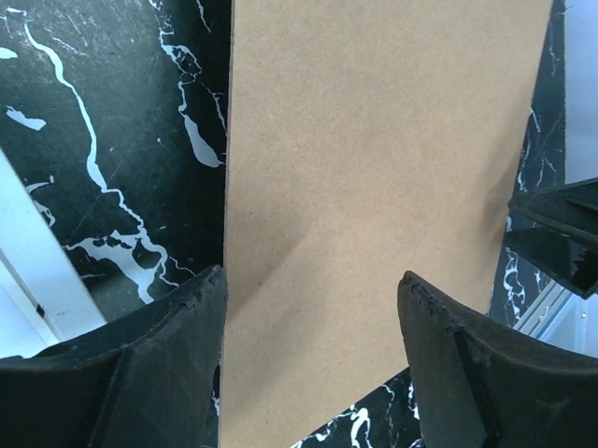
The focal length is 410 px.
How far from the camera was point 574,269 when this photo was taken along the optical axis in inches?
13.05

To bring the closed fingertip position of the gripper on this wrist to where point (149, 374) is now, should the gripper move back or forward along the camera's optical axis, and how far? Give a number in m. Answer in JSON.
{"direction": "back", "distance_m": 0.068}

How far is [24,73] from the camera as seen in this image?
0.461ft

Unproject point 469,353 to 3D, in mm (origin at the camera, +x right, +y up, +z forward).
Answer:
(34, -26, 79)

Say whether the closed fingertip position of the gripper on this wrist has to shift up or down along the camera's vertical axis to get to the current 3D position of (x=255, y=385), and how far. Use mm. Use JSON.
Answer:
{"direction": "down", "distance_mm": 65}

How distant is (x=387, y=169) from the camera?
0.763 feet

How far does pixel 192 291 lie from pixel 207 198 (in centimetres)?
8.0

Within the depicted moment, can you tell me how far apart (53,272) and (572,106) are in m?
0.458

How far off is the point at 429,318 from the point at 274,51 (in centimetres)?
12.0

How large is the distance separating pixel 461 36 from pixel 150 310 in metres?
0.242

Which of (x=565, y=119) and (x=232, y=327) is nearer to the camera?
(x=232, y=327)

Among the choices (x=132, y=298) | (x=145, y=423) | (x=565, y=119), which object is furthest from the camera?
(x=565, y=119)

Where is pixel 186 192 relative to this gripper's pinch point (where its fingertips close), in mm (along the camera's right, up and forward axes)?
(-55, 33, 34)

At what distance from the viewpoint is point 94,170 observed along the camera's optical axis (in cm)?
16.0

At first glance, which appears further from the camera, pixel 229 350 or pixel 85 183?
pixel 229 350

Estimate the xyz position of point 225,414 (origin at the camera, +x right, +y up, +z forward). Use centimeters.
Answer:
(-3.6, -9.5, 20.1)

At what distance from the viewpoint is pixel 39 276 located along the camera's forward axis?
5.84 inches

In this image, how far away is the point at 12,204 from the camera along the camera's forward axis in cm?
13.8

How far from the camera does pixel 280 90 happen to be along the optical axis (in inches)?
6.73

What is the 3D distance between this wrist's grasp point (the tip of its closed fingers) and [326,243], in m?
0.067

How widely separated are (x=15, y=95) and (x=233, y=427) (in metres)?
0.174

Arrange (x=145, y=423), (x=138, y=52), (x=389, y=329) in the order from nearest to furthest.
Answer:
(x=145, y=423) → (x=138, y=52) → (x=389, y=329)

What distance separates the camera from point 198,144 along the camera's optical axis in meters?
0.181

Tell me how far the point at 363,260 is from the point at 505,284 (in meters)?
0.236

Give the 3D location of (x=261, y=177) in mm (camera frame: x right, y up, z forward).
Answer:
(-16, 20, 175)

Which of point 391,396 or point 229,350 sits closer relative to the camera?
point 229,350

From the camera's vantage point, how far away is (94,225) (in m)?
0.165
